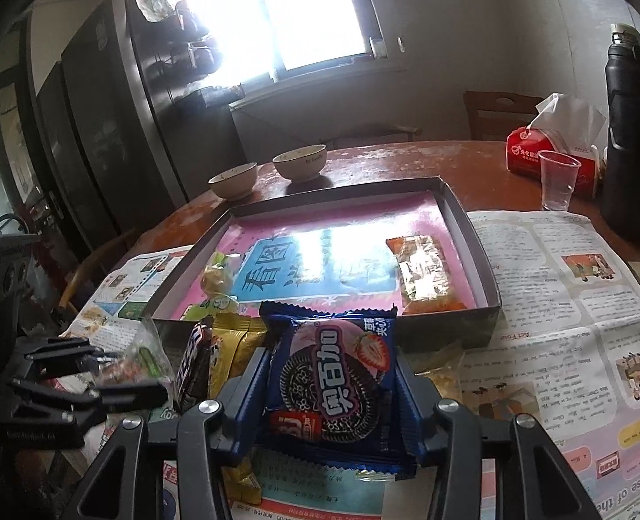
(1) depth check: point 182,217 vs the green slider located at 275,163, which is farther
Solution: There isn't a green slider in this view.
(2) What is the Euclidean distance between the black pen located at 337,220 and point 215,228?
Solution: I don't see any black pen in this image.
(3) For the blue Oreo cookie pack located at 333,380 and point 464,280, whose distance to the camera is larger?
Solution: I'd go with point 464,280.
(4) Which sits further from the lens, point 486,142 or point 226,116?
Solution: It would be point 226,116.
